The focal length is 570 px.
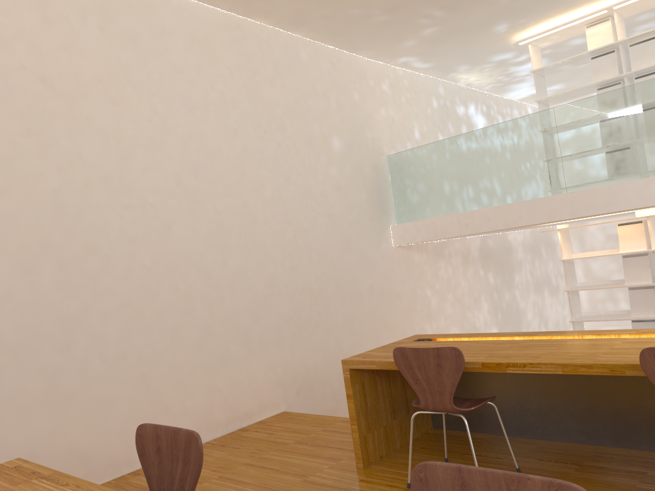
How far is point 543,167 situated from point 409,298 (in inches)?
78.4

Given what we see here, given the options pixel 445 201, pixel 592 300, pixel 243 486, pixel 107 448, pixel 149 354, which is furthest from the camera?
pixel 592 300

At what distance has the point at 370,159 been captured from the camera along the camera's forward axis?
19.6ft

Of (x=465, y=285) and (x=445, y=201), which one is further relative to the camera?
(x=465, y=285)

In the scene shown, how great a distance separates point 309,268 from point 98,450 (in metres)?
2.29

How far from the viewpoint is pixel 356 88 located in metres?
5.96

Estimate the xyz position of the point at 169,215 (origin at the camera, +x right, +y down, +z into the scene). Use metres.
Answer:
(-1.15, -0.22, 4.11)

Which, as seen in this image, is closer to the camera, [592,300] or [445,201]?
[445,201]

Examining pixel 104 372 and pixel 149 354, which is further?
pixel 149 354

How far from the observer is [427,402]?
2718 millimetres

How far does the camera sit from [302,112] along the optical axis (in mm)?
5293

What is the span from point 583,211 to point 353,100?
2512 millimetres

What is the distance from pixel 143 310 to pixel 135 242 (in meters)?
0.47

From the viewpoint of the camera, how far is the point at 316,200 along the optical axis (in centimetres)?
529

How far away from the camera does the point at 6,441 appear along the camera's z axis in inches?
124

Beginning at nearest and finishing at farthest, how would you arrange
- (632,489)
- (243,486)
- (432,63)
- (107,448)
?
(632,489)
(243,486)
(107,448)
(432,63)

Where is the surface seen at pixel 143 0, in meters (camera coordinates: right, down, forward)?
(-1.36, -1.81, 4.18)

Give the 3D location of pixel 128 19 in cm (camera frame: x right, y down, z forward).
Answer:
(-143, -162, 407)

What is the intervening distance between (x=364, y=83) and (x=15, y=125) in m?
3.65

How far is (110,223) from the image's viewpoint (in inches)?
149

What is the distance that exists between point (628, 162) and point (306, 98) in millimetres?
2843

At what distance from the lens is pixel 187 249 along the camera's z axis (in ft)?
13.7

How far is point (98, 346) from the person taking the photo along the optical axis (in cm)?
361
